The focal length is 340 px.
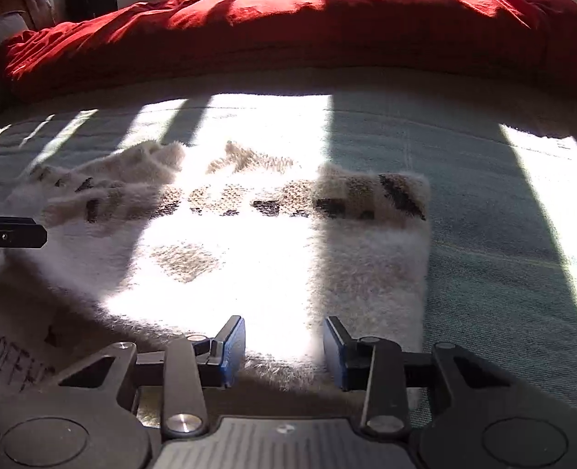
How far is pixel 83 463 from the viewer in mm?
38

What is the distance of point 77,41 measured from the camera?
27.94 inches

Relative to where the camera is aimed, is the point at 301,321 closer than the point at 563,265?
Yes

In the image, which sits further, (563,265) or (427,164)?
(427,164)

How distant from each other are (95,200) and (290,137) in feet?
0.73

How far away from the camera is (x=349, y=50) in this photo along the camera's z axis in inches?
20.64

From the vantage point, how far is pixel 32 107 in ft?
2.34

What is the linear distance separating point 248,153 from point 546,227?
0.30 metres

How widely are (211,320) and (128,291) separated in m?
0.07

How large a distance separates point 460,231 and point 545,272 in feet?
0.28

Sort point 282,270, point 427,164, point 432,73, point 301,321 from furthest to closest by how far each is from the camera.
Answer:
1. point 432,73
2. point 427,164
3. point 282,270
4. point 301,321

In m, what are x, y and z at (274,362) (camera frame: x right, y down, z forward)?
(-0.007, 0.064, 0.164)

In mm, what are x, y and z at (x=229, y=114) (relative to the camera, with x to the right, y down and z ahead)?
(-80, -164, 446)

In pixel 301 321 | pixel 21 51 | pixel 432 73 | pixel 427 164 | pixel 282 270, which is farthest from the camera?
pixel 21 51

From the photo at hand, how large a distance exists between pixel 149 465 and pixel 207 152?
348 mm

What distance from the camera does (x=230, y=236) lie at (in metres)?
0.24

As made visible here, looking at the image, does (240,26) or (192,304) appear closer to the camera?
(192,304)

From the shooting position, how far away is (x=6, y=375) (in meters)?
0.18

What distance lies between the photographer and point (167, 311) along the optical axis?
0.646 ft

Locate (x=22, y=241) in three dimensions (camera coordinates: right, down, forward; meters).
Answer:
(-0.199, 0.003, 0.200)

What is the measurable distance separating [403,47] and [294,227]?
17.91 inches

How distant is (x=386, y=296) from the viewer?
184 mm

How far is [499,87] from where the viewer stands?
47.1 centimetres
